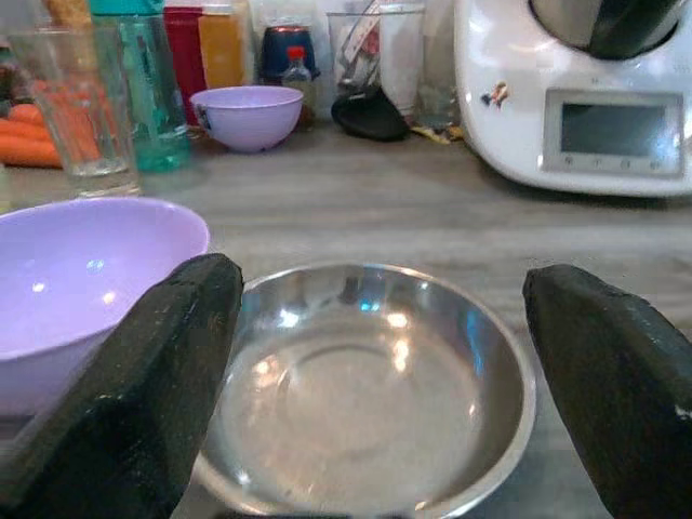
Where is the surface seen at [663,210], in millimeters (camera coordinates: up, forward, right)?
(41, 411, 303)

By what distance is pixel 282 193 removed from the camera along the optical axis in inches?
17.28

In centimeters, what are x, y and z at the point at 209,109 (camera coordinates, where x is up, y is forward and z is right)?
(16.9, 51.0, -15.9)

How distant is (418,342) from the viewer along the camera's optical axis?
23.6 cm

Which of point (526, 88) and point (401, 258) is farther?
point (526, 88)

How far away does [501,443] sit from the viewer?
168mm

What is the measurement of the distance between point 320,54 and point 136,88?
298 mm

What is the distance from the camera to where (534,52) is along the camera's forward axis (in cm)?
43.7

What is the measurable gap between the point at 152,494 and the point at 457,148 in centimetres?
56.9

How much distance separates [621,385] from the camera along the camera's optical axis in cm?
6.6

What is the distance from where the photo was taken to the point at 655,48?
42.1cm

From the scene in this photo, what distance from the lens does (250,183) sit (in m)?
0.463

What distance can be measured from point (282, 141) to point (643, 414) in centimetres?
55.4

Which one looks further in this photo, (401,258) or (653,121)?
(653,121)

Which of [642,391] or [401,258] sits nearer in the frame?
[642,391]

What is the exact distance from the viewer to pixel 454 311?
237 mm

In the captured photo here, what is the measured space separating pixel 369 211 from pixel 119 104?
0.242 m

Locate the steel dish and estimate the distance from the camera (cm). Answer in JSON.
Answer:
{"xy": [368, 377], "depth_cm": 22.1}
